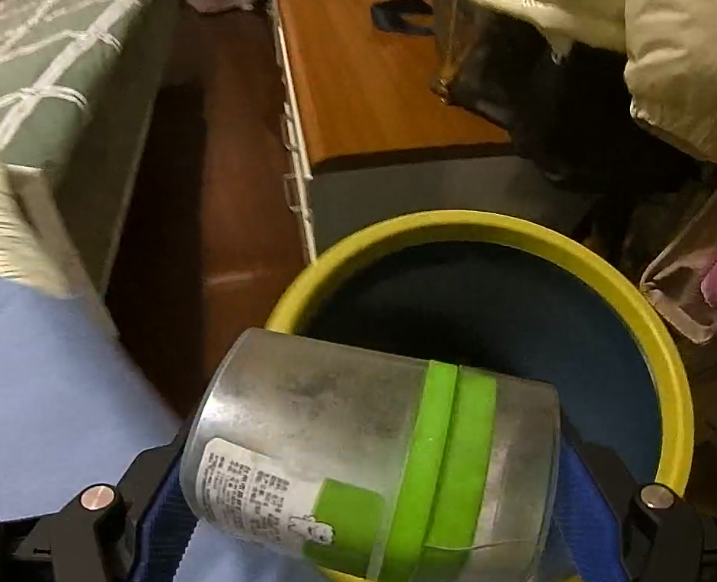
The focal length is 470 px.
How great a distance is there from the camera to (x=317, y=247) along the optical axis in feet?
2.034

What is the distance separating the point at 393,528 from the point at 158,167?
1.774 metres

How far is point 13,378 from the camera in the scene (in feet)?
0.525

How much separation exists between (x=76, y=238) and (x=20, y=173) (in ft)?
1.630

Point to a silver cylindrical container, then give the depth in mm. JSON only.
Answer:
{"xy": [367, 453], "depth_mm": 82}

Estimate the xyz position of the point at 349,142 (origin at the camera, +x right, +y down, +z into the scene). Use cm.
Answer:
(-1.2, -18.0, 54.8)

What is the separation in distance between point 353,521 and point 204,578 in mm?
86

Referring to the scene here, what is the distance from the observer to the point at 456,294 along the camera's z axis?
1.047 feet

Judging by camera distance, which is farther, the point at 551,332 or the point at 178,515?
the point at 551,332

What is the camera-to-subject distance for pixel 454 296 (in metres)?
0.320

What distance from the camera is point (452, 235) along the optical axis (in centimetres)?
28.9

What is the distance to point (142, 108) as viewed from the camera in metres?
1.161

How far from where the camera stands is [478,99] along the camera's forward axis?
1.862ft

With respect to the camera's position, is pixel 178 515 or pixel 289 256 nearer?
pixel 178 515

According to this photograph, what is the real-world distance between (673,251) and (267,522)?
12.88 inches

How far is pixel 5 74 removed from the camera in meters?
0.758

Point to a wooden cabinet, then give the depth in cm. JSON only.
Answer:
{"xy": [375, 71], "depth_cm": 66.4}

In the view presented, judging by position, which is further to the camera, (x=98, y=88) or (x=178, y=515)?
(x=98, y=88)

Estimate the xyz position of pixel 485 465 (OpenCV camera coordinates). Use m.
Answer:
(0.023, 0.032, 0.080)
